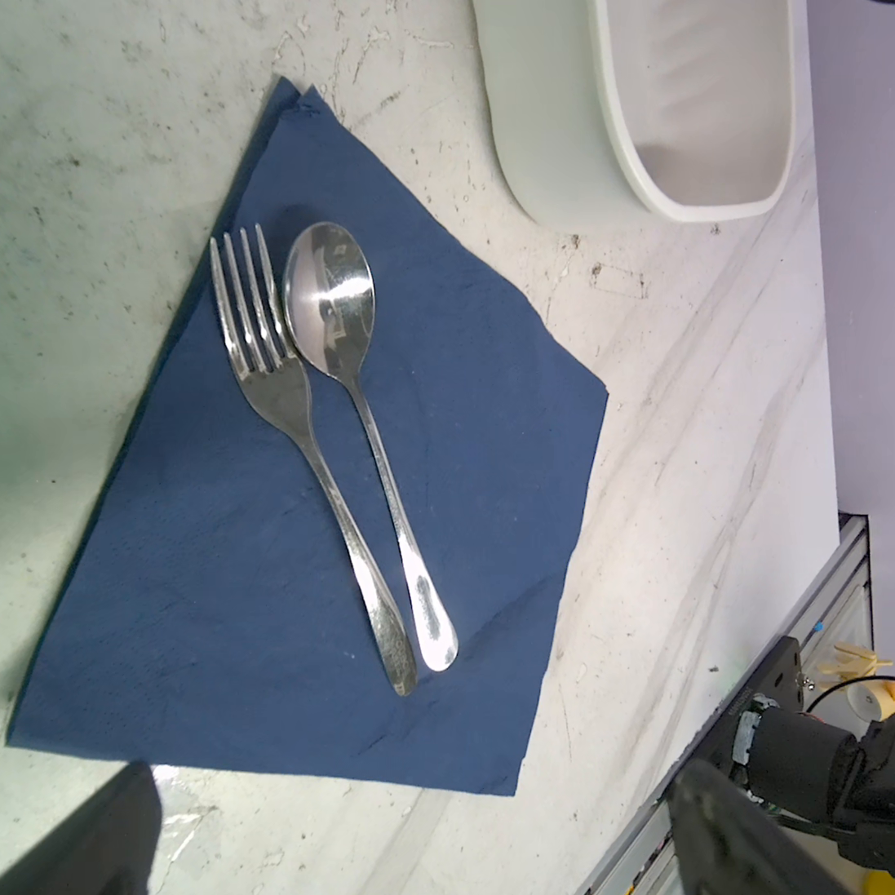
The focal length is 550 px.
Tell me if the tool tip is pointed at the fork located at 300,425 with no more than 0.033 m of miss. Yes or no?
No.
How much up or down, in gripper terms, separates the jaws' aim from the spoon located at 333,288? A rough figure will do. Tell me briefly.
Looks like 0.06 m up.
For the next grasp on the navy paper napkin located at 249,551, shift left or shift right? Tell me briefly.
Left, no doubt.
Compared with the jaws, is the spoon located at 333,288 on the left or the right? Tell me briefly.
Left.
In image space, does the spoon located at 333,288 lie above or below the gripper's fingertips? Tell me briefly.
The spoon located at 333,288 appears above the gripper's fingertips in the 2D image.
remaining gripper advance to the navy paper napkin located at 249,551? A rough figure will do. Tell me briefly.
0.09 m from the fingertips.
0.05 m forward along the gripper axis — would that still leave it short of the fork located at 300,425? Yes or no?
Yes.
